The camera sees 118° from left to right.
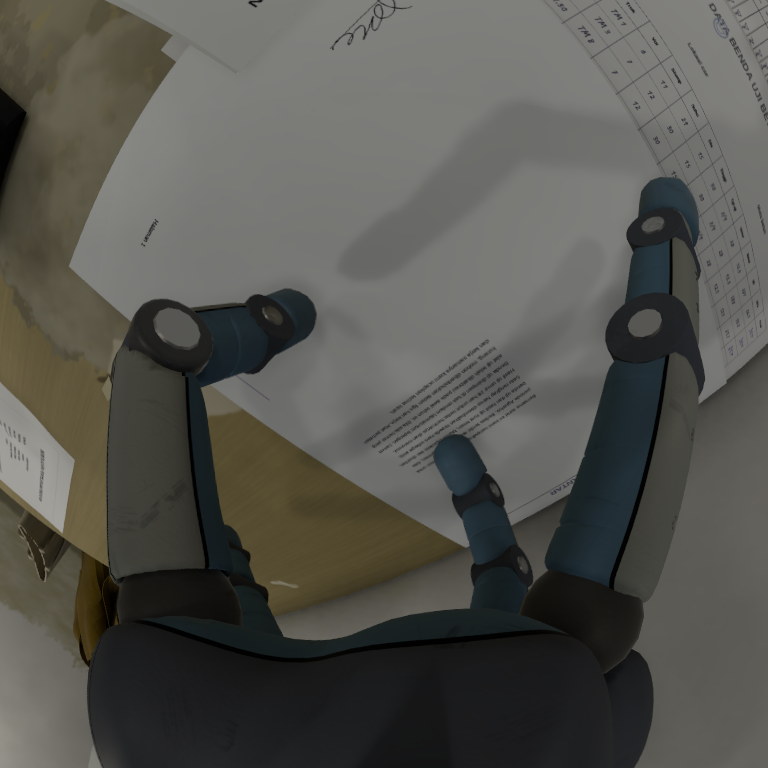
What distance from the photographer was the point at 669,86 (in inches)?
3.15

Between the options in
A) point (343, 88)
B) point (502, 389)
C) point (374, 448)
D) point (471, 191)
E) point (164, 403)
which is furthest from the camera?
point (374, 448)

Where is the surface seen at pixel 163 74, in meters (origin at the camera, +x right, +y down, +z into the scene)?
(-0.081, -0.114, 0.086)

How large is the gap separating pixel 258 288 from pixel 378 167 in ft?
0.214

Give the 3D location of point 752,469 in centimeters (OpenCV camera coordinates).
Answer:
(19.5, 4.5, 12.4)

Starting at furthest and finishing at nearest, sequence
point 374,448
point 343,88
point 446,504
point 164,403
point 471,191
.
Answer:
1. point 446,504
2. point 374,448
3. point 471,191
4. point 343,88
5. point 164,403

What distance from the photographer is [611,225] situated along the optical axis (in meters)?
0.119

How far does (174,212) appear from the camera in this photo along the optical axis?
4.65 inches

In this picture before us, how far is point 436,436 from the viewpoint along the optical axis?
18.2cm

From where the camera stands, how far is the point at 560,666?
0.023 meters

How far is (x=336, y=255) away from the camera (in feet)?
0.429

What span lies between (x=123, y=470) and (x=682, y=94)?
0.205m

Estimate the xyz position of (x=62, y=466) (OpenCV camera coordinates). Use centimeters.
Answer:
(-23.6, 6.0, 19.7)

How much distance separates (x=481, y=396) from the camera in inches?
6.58

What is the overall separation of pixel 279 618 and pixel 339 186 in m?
0.411

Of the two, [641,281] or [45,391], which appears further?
[45,391]

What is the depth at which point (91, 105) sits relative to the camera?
0.087 meters

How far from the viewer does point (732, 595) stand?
0.325ft

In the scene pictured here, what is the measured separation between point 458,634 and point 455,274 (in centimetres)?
12.6

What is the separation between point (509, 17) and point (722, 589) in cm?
25.3

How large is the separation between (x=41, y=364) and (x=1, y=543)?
9.423ft

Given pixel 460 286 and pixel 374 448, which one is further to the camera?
pixel 374 448

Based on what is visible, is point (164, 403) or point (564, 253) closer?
point (164, 403)
